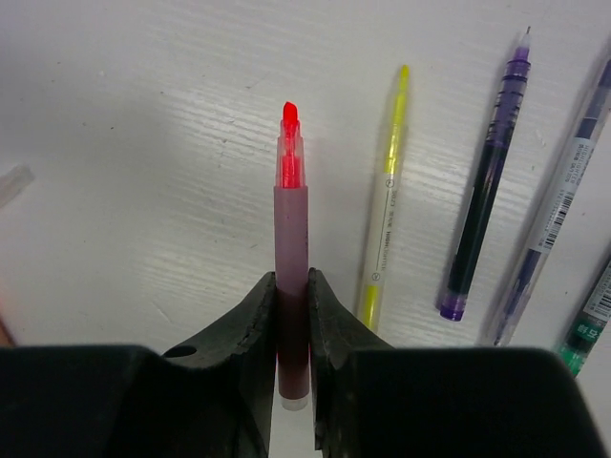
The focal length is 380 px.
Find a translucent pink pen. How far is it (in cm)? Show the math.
Pixel: (289, 190)
Opposite edges: (290, 103), (292, 409)
Span in the image = √((292 − 290)² + (409 − 103)²) = 306 px
Physical span ≈ 10.8 cm
Depth = focal length × physical span ÷ span in the image = 380 × 10.8 ÷ 306 = 13.4 cm
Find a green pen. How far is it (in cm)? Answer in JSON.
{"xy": [588, 324], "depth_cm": 15.8}
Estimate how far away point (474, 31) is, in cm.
15.2
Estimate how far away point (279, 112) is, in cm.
16.2
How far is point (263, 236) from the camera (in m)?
0.17
